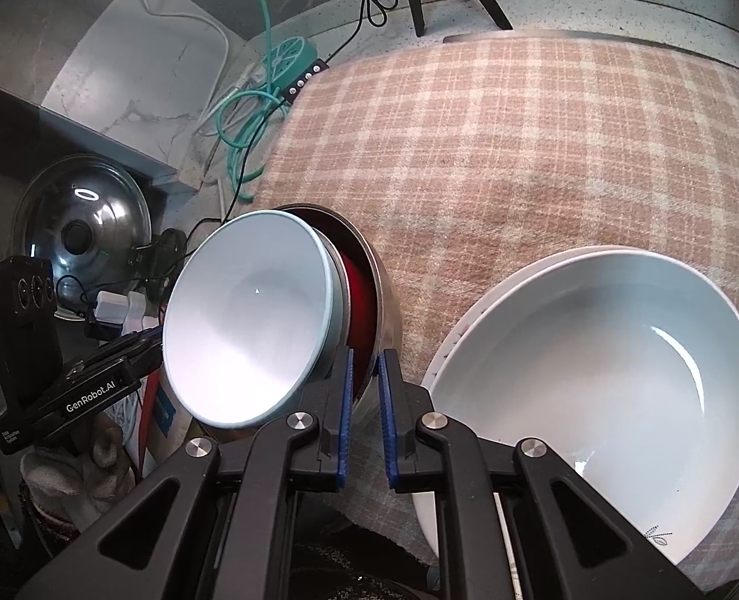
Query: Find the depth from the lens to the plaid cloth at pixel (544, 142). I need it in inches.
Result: 7.0 in.
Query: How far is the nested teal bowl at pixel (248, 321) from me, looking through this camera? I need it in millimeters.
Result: 165 mm.
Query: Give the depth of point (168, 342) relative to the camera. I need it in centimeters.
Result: 14.9 cm.
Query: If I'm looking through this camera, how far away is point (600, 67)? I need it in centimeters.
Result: 15.6 cm.
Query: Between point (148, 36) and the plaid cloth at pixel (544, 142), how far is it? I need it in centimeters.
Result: 57.2 cm.
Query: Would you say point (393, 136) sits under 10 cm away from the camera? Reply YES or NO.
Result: NO.
